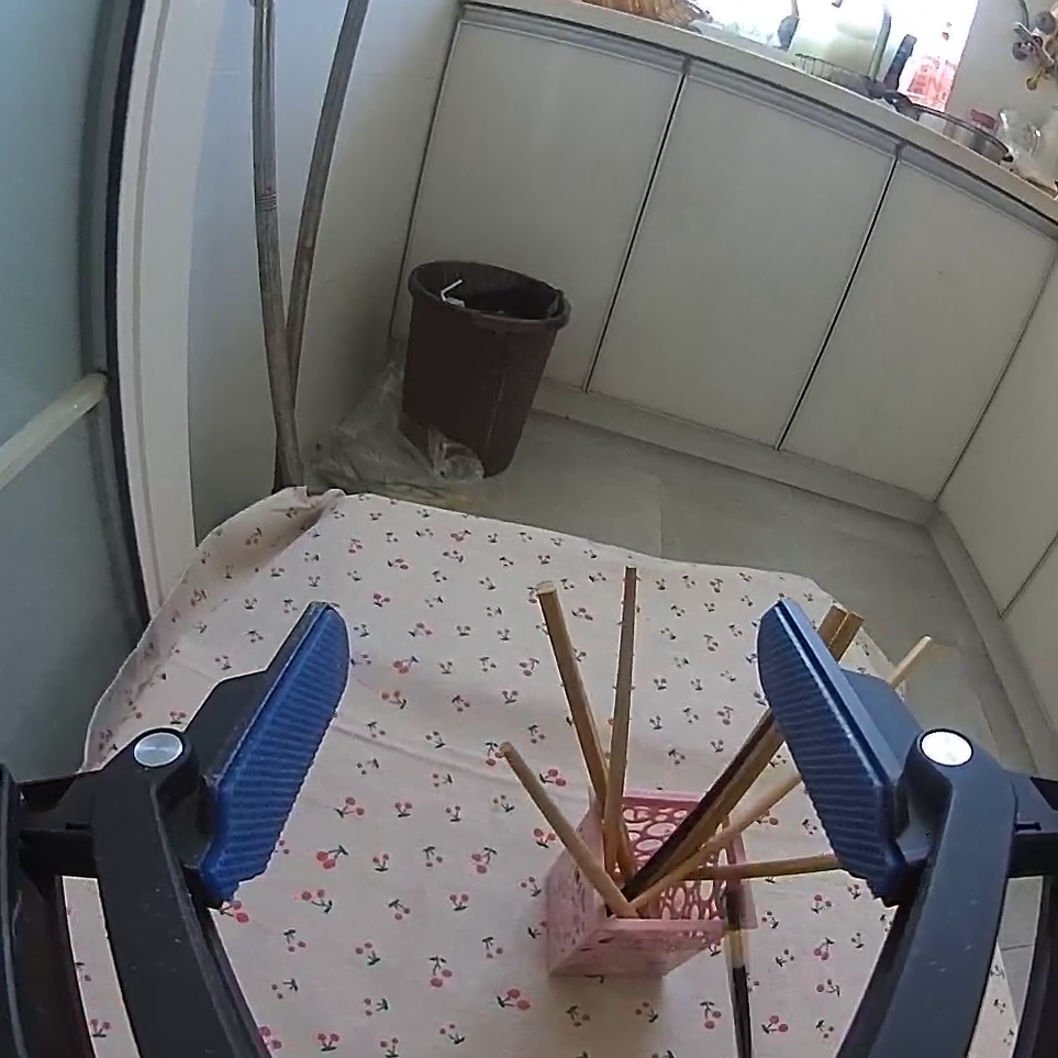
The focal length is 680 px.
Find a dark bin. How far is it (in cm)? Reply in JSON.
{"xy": [480, 346], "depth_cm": 97.7}
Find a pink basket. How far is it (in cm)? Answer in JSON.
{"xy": [585, 942], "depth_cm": 24.6}
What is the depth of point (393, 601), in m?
0.493
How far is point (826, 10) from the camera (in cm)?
117.0
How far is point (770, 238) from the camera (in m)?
1.116
